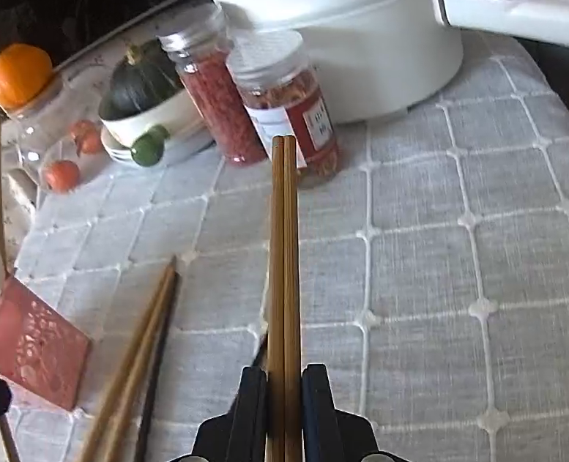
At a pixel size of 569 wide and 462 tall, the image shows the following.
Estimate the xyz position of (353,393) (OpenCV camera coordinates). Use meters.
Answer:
(0.039, 0.092, 0.242)

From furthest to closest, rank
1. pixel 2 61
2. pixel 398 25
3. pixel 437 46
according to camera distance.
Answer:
pixel 2 61
pixel 437 46
pixel 398 25

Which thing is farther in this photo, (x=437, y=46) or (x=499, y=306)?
(x=437, y=46)

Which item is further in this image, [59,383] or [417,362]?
[59,383]

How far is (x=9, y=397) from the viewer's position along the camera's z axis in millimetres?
168

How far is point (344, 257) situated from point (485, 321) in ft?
0.35

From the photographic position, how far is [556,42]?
0.27 m

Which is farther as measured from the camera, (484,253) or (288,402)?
(484,253)

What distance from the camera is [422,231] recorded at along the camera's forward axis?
0.30 metres

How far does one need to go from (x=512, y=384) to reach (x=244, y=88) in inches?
10.16

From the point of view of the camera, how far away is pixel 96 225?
17.47 inches

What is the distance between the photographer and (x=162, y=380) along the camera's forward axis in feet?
0.96

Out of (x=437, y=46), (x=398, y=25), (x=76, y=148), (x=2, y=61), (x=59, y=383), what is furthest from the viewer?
(x=76, y=148)

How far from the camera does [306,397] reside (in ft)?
0.33

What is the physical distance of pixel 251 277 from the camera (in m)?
0.33

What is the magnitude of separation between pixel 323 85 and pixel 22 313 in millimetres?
288

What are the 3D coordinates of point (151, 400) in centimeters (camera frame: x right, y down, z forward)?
(-9.0, 11.3, 28.0)

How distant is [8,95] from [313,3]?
1.130 ft

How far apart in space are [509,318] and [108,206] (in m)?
0.40

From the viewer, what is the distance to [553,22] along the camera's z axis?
0.26 m

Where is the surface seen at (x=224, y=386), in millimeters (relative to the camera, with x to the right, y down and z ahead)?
(-38, 98, 274)

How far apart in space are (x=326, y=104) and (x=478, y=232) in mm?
167

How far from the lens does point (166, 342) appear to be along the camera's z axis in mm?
313
